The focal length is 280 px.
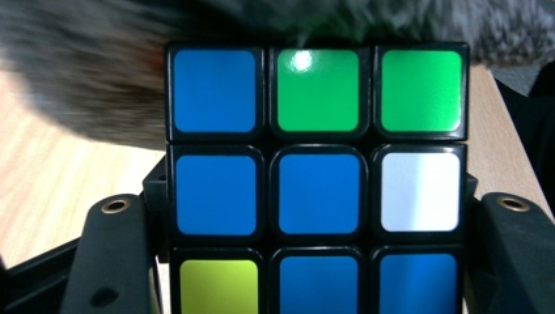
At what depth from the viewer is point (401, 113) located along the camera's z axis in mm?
65

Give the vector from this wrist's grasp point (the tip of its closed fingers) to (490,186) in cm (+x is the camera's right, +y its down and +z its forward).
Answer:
(11.1, 1.0, 4.7)

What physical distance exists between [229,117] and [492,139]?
18.1 centimetres

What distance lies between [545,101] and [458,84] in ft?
1.062

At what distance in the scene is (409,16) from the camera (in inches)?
2.55

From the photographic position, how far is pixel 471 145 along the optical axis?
0.174m

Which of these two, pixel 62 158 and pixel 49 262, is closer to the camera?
pixel 49 262

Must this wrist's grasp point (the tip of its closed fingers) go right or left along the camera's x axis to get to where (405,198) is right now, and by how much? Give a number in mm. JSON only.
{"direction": "right", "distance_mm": 19}

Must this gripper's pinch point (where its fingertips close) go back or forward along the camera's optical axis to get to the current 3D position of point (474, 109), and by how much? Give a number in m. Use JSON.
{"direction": "forward", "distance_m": 0.074}

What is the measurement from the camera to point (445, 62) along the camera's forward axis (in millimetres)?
63

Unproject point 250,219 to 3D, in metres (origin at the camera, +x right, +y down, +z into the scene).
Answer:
(-0.006, 0.015, 0.068)

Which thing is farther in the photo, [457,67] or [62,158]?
[62,158]

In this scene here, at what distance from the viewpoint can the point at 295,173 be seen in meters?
0.066

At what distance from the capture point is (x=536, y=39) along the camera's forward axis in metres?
0.074

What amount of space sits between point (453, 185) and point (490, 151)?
137 millimetres

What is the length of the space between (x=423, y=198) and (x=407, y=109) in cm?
2.1

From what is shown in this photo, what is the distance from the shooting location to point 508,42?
0.244 feet

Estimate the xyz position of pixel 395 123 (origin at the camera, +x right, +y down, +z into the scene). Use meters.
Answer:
(0.027, -0.008, 0.065)

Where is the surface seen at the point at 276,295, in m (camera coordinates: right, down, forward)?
(0.000, 0.034, 0.069)

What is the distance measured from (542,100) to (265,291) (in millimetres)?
365

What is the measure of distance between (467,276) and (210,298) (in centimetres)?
6.3

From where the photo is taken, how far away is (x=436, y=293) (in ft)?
0.220

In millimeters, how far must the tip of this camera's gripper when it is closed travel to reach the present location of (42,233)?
188

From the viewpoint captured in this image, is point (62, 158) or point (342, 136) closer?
point (342, 136)

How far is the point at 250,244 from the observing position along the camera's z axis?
69mm
